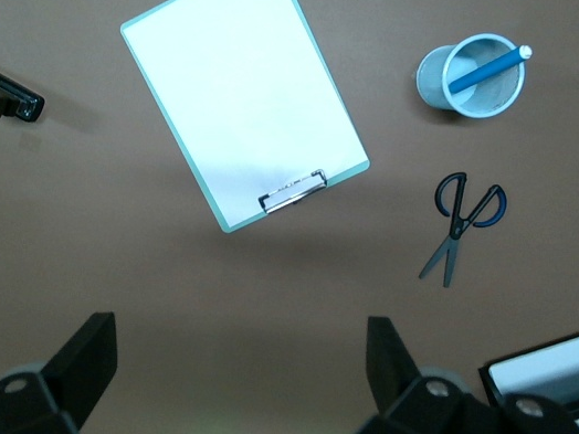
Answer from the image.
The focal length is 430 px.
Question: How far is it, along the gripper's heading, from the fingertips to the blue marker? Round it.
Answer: 0.29 m

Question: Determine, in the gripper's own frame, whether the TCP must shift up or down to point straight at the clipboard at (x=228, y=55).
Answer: Up

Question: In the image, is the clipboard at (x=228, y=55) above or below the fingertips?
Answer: Above

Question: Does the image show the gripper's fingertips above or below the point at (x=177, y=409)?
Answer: Above

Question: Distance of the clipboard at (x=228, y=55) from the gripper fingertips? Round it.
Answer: 0.45 m

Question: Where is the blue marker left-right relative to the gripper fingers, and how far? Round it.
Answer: Right by 0.27 m

